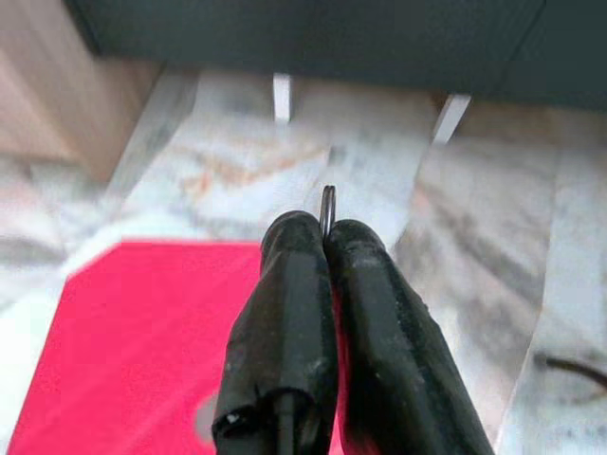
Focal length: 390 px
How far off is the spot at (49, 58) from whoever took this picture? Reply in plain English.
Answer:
The spot at (49, 58) is at a depth of 26.3 in.
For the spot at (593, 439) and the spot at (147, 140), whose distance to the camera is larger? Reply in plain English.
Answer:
Of the spot at (593, 439) and the spot at (147, 140), the more distant from the viewpoint is the spot at (147, 140).
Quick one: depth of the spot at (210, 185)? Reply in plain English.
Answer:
The range from the camera to the spot at (210, 185) is 35.6 in.
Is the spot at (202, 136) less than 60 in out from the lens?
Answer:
yes
